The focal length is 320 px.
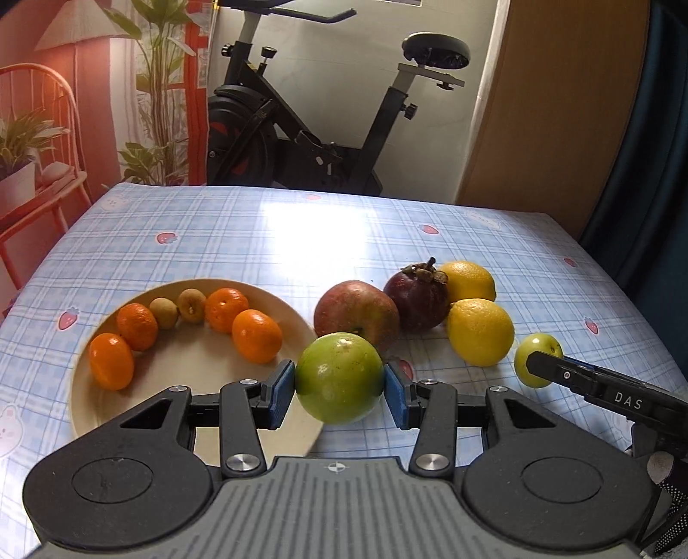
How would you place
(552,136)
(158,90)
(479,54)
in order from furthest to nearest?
(479,54) > (158,90) > (552,136)

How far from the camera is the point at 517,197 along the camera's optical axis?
0.596 meters

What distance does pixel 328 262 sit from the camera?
353 millimetres

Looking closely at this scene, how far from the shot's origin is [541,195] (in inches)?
22.42

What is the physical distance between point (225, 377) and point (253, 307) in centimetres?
6.5

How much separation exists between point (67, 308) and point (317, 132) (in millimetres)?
1236

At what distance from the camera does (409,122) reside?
111.0 cm

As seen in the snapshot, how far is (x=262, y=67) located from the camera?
88.9 cm

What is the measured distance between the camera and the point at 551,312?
336mm

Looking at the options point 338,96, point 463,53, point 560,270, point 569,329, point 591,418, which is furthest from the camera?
point 338,96

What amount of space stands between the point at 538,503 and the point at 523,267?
436mm

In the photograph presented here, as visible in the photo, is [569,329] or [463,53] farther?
[463,53]

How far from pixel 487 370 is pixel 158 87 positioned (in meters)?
1.028

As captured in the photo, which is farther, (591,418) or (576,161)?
(576,161)

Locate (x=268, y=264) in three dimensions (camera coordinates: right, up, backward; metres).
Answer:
(-0.072, 0.029, -0.337)

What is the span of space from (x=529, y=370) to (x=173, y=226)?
0.420 meters

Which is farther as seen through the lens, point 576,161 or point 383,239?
point 576,161

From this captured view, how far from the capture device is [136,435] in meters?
0.062

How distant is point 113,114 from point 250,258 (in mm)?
706

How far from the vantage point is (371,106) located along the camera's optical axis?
1.120m

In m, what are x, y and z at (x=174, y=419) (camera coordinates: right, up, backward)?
(-0.043, -0.034, -0.073)

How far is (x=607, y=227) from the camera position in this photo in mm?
517

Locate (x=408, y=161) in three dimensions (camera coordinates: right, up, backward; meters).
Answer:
(0.294, 0.531, -1.212)
